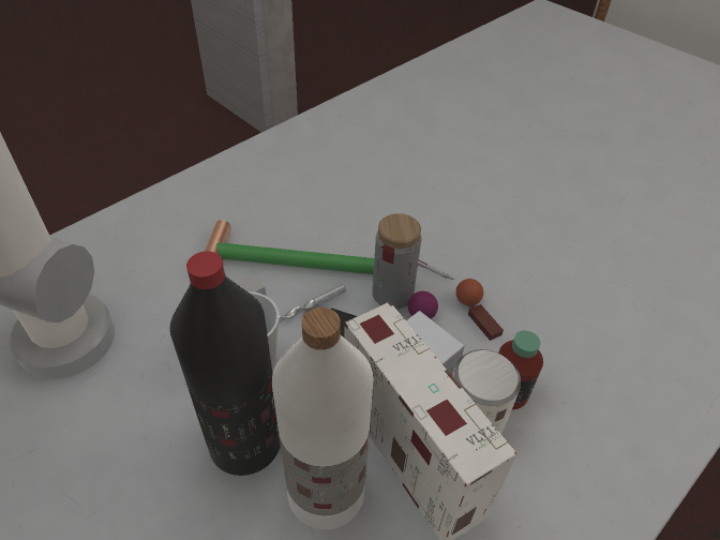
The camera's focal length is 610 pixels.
How much distance separates the camera from the block @ <485, 321> (cm)? Answer in a sentence.

That's 85.8cm.

Estimate the real-world distance between the hammer @ <283, 254> and the block @ <485, 321>. Give it in cm. Answer in a sentence.

They're about 31.5cm apart.

Compute the depth of the bottle @ <226, 366> in camera coordinates. Give it in cm. Tell me briefly.

Roughly 54.7cm from the viewpoint.

